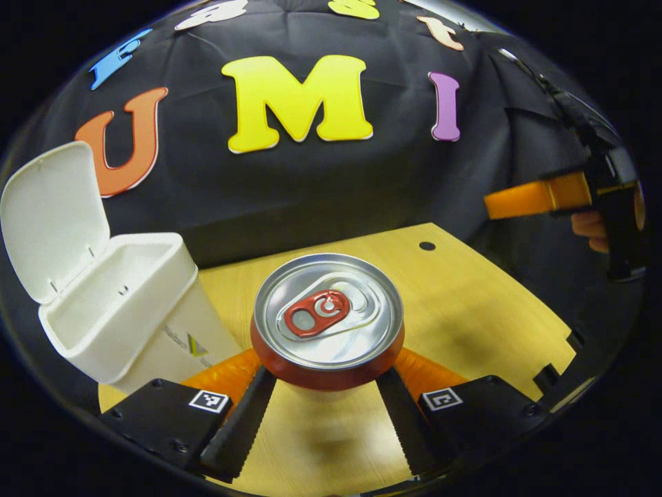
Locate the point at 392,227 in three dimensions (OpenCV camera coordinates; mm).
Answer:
(197, -78, 690)

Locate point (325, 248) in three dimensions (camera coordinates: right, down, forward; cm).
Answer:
(-1.7, -0.1, 64.3)

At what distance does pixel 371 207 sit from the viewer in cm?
61.3

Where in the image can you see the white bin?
[128, 313]

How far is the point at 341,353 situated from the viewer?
7.9 cm

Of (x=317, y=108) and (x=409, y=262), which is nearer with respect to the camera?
(x=317, y=108)

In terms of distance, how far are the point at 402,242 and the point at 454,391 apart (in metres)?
0.62

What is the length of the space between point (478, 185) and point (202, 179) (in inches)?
32.83

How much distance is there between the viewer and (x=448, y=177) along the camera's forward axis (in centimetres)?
59.4

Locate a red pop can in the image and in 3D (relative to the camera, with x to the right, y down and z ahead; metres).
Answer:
(328, 321), at (-0.001, 0.034, 0.086)

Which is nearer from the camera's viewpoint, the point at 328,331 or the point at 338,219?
the point at 328,331

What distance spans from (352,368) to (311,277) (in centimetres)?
5.0

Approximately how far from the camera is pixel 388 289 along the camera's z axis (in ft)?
0.32

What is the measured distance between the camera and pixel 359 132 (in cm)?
46.0

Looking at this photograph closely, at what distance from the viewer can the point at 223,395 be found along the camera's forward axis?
6.4 centimetres

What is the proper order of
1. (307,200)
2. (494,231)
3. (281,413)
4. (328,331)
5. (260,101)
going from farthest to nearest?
(494,231), (307,200), (260,101), (281,413), (328,331)

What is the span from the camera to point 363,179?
54.0 cm

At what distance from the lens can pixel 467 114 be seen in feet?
1.47

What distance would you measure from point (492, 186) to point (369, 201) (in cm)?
49.8

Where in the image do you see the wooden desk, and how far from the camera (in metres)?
[476,310], 0.405 metres
